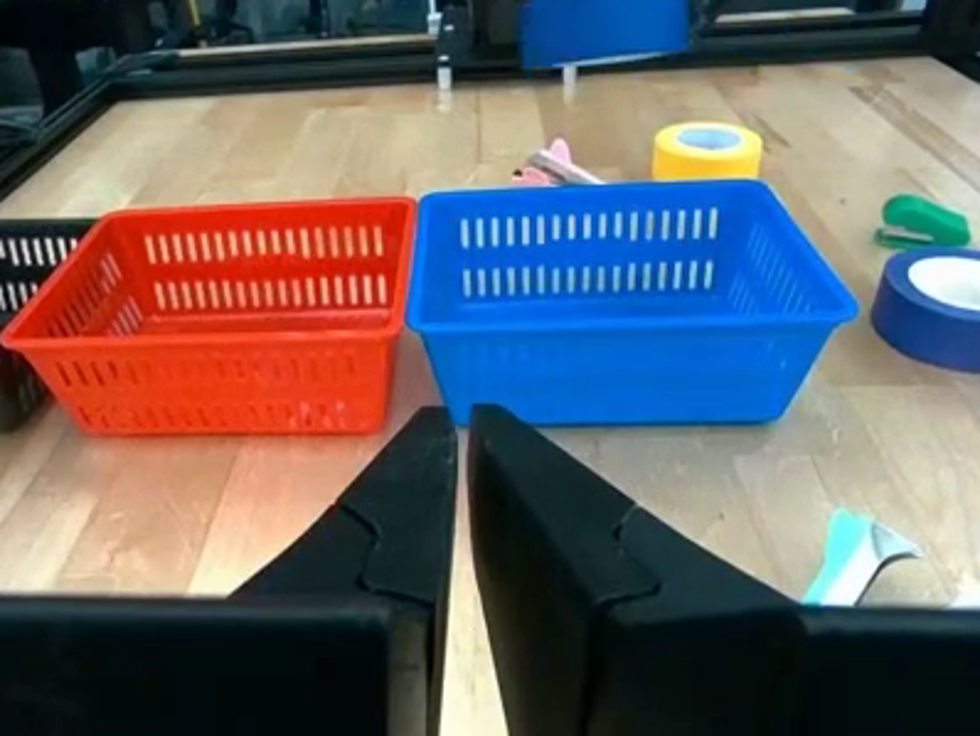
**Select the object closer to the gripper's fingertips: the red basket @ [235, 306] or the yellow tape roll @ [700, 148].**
The red basket

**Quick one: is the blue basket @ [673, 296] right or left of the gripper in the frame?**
Right

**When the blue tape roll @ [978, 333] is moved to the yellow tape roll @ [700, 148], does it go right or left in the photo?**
Left

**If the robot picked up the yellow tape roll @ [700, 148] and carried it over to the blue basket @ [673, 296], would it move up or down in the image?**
Down

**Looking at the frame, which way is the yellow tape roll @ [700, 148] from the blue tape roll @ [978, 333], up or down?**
Up

